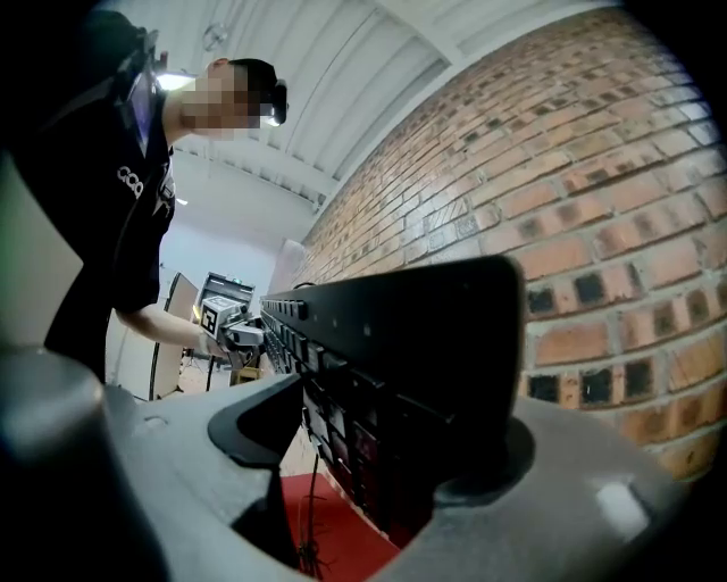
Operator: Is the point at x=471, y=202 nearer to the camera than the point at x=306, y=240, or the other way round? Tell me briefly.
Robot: The point at x=471, y=202.
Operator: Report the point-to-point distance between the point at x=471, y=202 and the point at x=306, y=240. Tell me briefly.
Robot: I get 184.2 cm.
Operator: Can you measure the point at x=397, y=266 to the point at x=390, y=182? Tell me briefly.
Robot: 43.6 cm
